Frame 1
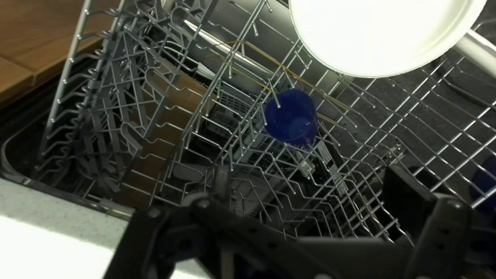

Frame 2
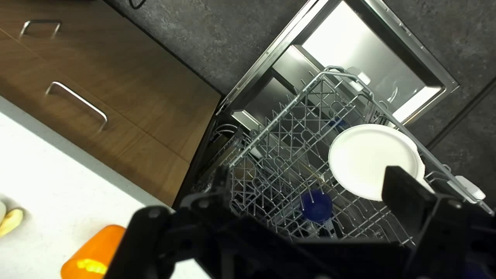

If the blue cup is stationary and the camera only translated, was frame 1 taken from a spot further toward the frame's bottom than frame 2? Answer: Yes
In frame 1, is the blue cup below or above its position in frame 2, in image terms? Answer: Above
